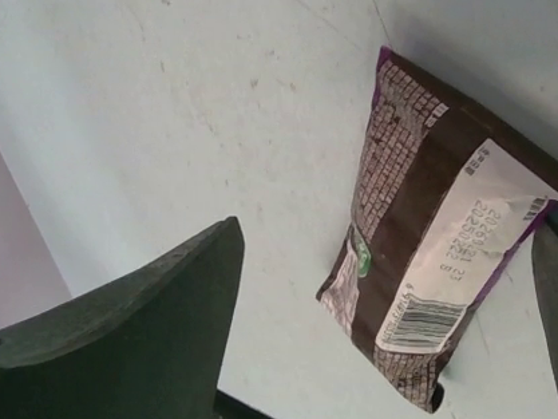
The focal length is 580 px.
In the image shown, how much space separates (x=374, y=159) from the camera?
16.6 cm

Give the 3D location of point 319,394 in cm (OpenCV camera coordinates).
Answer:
(2.2, 9.5, 30.6)

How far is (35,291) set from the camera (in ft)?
2.722

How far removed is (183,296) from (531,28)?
0.093 m

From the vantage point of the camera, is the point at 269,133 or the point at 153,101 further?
the point at 153,101

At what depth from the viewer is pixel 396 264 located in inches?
6.51

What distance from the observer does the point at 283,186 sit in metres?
0.242

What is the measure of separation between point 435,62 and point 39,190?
1.888ft

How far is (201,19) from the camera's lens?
0.777 ft

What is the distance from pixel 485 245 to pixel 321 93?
0.081 meters

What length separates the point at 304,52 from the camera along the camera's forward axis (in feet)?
0.630

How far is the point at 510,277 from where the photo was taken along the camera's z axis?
159 mm

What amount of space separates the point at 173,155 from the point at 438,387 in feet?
0.618

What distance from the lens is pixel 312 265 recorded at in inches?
9.89

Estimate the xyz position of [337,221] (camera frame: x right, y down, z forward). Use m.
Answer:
(0.023, 0.004, 0.221)

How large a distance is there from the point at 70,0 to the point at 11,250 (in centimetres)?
54.4

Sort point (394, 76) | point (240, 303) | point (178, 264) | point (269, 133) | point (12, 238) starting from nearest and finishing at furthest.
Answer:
1. point (178, 264)
2. point (394, 76)
3. point (269, 133)
4. point (240, 303)
5. point (12, 238)

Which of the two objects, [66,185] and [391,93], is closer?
[391,93]

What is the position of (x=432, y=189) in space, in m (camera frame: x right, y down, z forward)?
(0.040, -0.005, 0.145)

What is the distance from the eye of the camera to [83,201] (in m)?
0.519

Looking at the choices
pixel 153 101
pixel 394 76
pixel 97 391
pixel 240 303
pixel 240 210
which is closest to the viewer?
pixel 97 391

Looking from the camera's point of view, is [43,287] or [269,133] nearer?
[269,133]

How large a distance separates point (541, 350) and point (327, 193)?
9.4 cm
